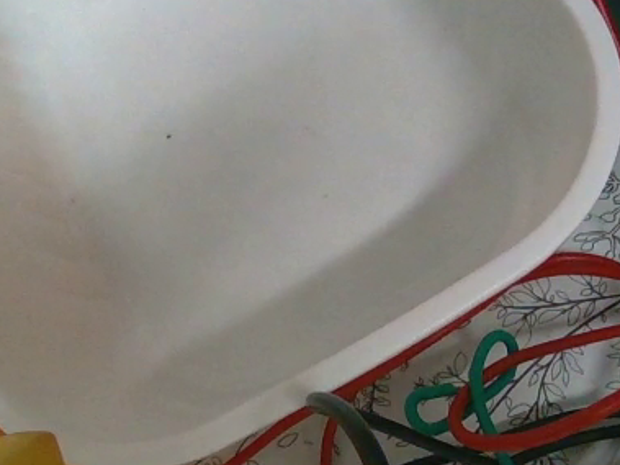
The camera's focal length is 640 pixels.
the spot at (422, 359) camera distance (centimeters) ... 18.5
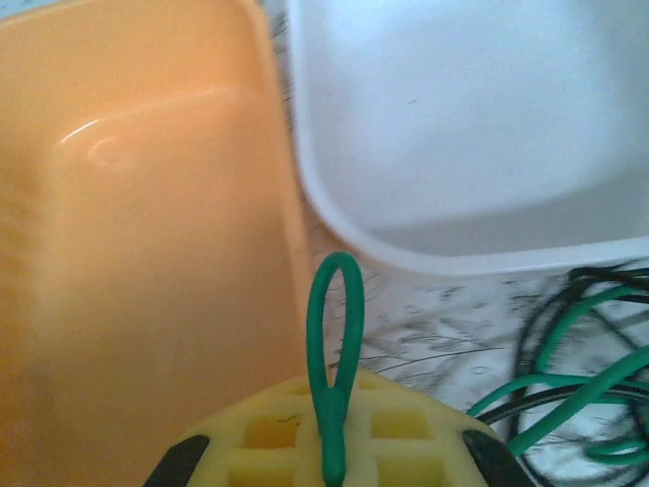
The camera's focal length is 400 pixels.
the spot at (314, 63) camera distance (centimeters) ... 20.3
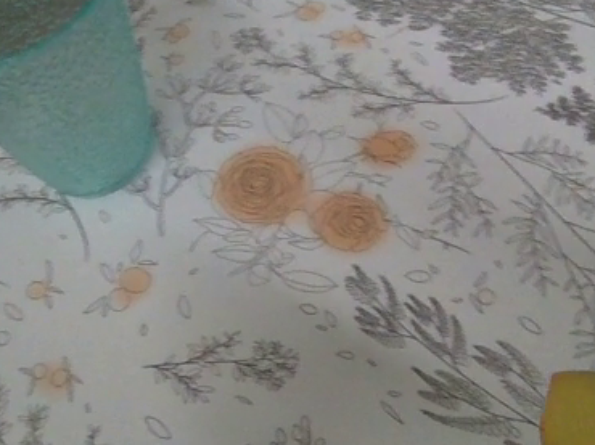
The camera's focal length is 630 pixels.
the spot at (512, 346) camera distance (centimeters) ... 22.4
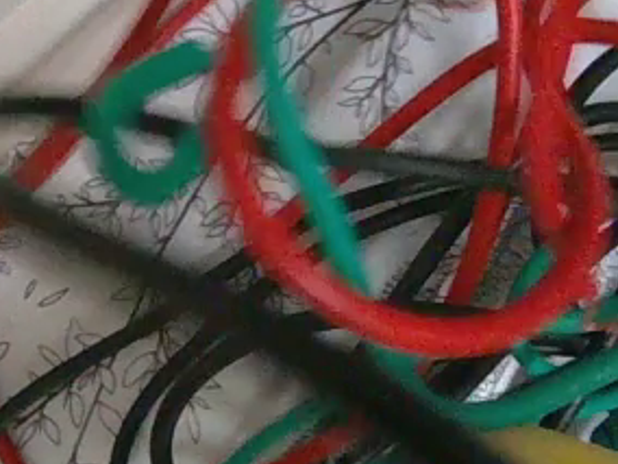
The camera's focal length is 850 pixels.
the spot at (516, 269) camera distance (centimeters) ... 14.9
